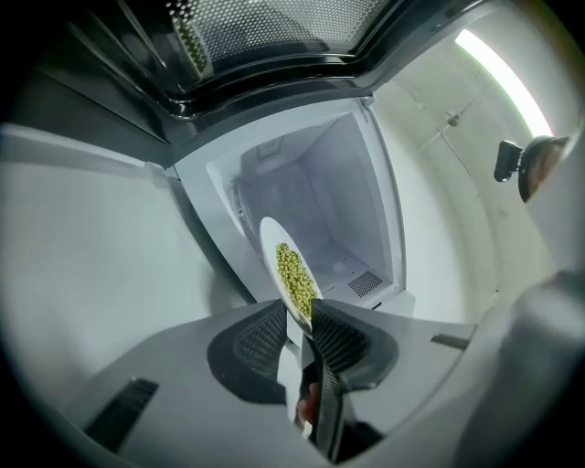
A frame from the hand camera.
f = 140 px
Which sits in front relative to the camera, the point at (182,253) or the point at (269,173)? The point at (182,253).
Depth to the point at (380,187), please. 0.159 m.
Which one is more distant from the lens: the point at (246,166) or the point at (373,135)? The point at (246,166).
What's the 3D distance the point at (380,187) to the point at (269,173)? 0.298 m.
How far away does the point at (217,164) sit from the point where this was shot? 0.128 m.
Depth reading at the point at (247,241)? 0.143 m.
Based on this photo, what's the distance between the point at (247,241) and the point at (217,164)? 0.090 m.
